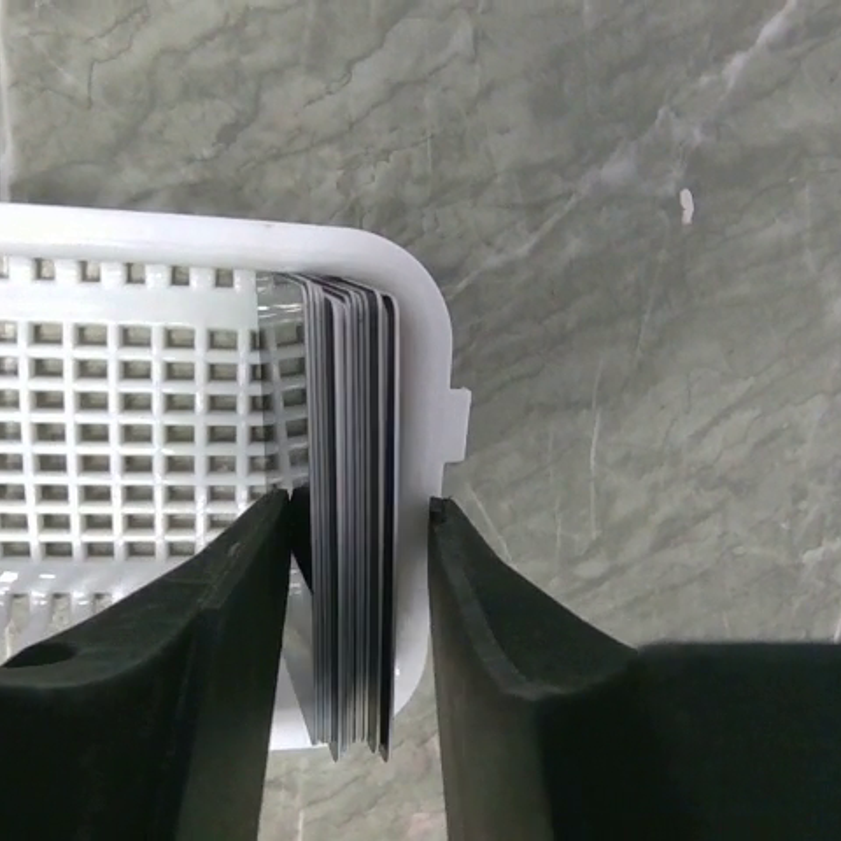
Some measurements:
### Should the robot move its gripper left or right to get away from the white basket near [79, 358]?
right

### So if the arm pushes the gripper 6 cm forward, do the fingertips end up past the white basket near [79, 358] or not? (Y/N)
Y

